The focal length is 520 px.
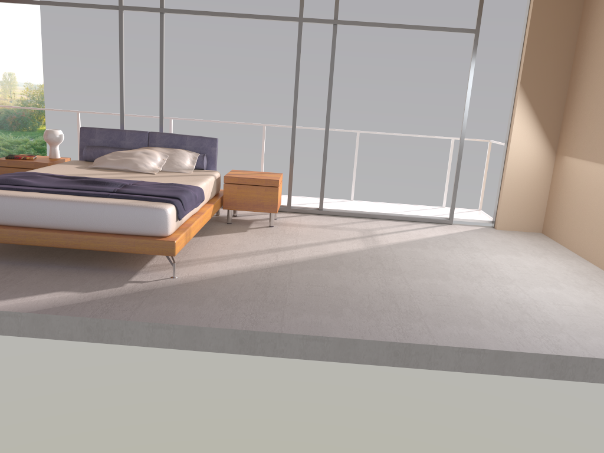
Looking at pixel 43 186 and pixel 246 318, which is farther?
pixel 43 186

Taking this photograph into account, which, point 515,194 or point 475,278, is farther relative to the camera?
point 515,194

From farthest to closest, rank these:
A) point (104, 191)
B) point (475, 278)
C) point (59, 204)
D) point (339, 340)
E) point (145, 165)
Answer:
1. point (145, 165)
2. point (475, 278)
3. point (104, 191)
4. point (59, 204)
5. point (339, 340)

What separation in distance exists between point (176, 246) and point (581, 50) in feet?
16.9

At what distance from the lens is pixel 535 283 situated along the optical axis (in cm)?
471

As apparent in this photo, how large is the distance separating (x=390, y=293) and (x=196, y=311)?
1.56m

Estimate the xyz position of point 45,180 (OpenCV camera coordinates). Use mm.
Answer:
(-2299, -410, 4693)

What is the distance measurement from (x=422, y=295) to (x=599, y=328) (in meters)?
1.28

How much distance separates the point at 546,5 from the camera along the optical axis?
6.11 meters

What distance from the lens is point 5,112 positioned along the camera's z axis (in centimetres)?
2287

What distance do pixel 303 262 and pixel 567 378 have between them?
2346 mm

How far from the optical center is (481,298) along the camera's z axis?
4.23m

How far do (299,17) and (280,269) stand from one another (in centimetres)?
338

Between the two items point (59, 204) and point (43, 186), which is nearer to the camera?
point (59, 204)

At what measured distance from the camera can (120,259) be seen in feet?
15.0

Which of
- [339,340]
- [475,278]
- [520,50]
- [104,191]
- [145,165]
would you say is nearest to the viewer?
[339,340]

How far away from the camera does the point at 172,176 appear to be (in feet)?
18.5

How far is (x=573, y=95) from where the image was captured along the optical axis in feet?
20.3

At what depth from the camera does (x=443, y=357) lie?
11.0ft

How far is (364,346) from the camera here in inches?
132

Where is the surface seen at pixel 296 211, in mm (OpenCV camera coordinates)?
(-74, -198, 6903)

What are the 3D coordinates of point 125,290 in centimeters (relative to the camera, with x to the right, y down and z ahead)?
(-131, 48, 388)

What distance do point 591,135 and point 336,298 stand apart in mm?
3676
